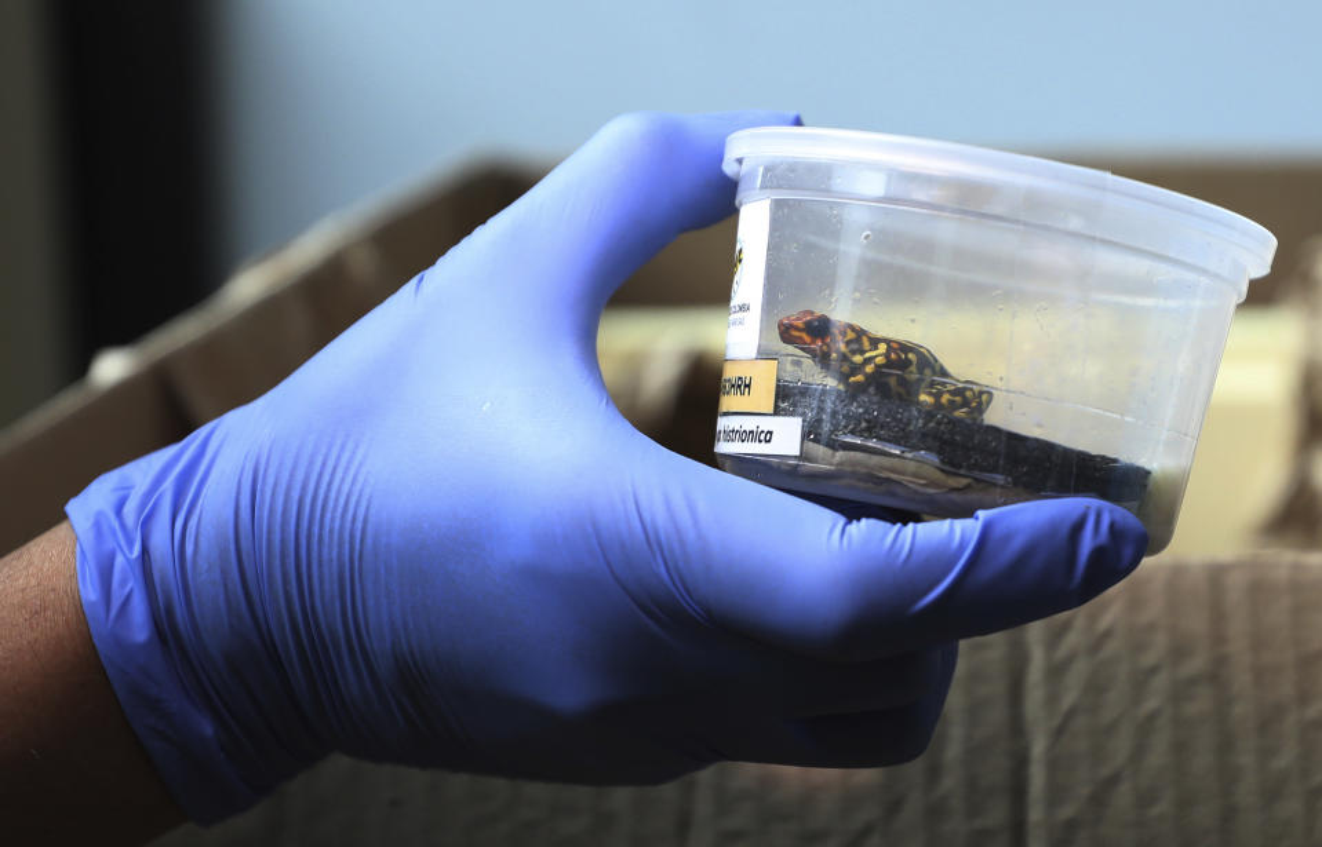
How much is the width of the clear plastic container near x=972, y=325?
Something like 0.094 m.
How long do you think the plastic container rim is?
around 0.105 m
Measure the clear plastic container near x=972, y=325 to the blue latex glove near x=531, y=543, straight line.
Roughly 0.098 m.
